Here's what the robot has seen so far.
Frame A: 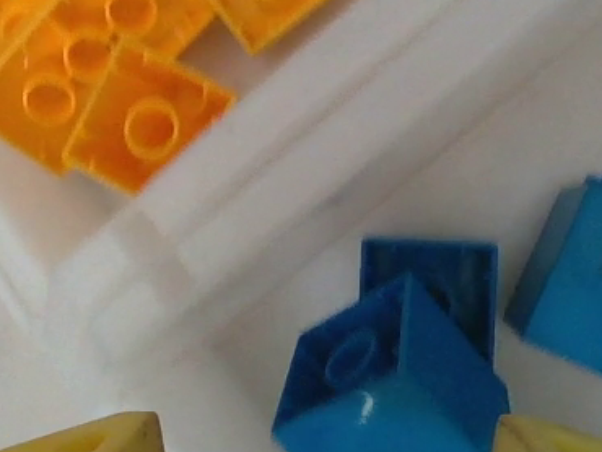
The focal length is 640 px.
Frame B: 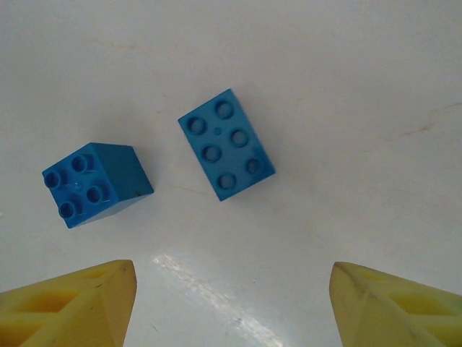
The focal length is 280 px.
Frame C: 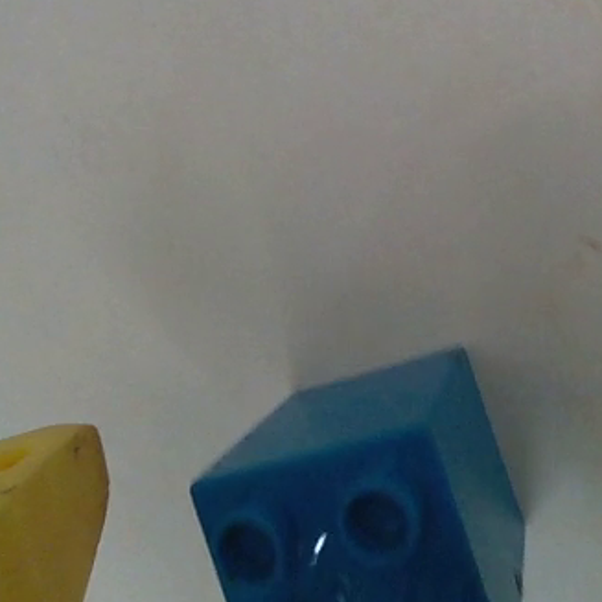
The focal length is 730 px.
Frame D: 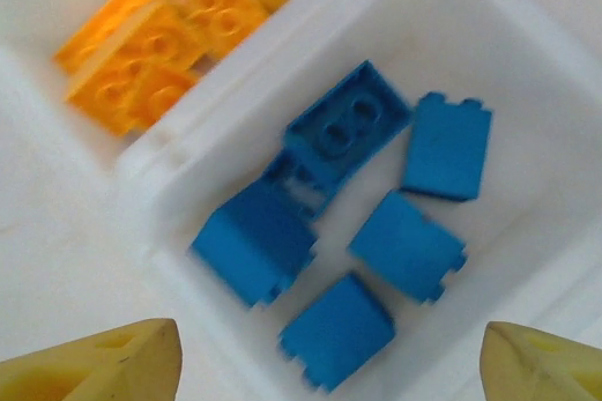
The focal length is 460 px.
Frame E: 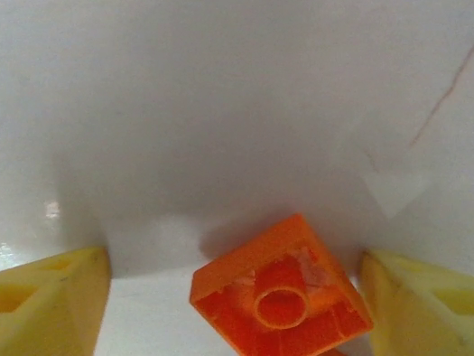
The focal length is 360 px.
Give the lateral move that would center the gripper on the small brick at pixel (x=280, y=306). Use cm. right by 1.1 centimetres
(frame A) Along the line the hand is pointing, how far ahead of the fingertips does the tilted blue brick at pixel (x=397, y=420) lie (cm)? approximately 2.2 centimetres
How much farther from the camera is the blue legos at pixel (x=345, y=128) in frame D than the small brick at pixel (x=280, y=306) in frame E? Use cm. 10.0 centimetres
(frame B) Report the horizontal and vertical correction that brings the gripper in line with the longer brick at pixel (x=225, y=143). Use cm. left by 0.4 centimetres; up by 2.3 centimetres
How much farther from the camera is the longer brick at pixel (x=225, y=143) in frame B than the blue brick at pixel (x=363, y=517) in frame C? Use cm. 5.9 centimetres
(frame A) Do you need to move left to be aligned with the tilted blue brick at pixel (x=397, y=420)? no
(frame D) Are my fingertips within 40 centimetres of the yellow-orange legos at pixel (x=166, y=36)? yes
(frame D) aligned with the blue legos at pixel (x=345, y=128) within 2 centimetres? yes
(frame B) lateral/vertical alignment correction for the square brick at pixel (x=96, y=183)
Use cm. left by 6.4 centimetres; up by 0.9 centimetres
